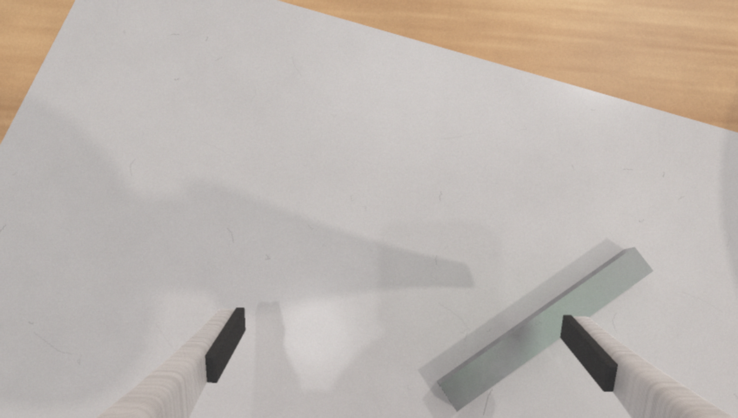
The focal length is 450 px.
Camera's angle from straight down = 12°
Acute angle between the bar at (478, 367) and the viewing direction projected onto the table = 58°
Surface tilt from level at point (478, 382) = 0°
